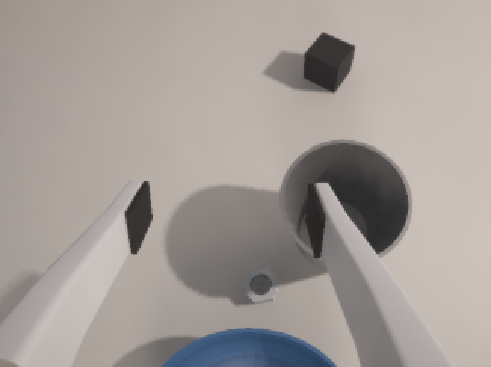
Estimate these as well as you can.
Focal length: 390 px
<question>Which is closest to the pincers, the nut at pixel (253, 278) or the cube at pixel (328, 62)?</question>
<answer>the nut</answer>
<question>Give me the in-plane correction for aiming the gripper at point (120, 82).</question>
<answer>0.139 m left, 0.003 m up</answer>
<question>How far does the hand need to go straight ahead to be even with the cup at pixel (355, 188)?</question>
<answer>0.131 m</answer>
